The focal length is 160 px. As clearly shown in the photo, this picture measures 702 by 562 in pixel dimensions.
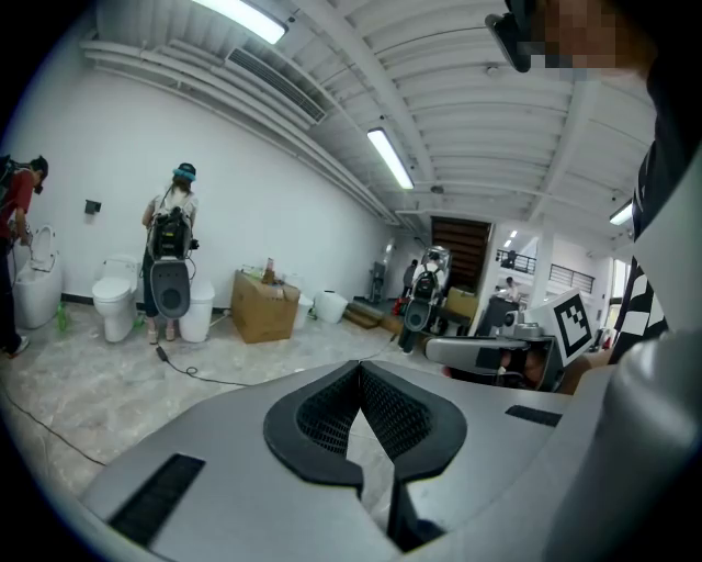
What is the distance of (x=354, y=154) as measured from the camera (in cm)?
234.8

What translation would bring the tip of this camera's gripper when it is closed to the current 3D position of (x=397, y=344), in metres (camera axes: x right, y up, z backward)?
(0.679, -1.058, -2.613)

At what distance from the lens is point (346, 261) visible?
141.41 inches

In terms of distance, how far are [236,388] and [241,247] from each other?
5.483ft

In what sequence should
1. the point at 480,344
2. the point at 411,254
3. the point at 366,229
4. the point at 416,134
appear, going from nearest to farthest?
the point at 480,344
the point at 416,134
the point at 366,229
the point at 411,254

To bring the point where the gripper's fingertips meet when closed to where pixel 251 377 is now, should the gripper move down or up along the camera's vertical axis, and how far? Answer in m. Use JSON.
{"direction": "down", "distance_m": 0.734}

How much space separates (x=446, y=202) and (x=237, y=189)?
355.4 centimetres

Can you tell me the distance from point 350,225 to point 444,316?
2533 millimetres

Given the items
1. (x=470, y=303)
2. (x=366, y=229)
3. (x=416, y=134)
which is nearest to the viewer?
(x=416, y=134)

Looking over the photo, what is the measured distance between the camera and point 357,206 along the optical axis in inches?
135.33

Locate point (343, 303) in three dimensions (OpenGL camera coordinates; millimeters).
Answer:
(-252, -423, -2953)

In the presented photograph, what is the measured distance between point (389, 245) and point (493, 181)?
128.59 inches

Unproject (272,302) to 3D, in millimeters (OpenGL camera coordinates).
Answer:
(-896, -235, -1619)

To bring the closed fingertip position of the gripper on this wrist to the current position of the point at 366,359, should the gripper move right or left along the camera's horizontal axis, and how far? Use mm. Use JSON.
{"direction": "right", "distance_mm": 106}

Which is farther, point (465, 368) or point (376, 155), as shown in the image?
point (376, 155)

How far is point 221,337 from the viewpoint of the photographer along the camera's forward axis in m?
1.39

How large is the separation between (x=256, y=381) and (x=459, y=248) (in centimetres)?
447.6

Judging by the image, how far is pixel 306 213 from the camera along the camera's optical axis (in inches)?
99.71

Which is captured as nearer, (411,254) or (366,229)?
(366,229)

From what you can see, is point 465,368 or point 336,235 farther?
point 336,235

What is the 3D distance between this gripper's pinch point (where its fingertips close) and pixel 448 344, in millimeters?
91

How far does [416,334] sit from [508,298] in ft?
6.53

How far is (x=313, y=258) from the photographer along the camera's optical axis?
2.86 m

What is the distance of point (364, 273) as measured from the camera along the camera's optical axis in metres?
4.26

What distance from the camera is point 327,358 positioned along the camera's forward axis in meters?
1.77

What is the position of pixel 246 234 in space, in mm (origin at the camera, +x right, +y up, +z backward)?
(-1458, 598, -1886)

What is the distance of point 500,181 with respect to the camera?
1.77m
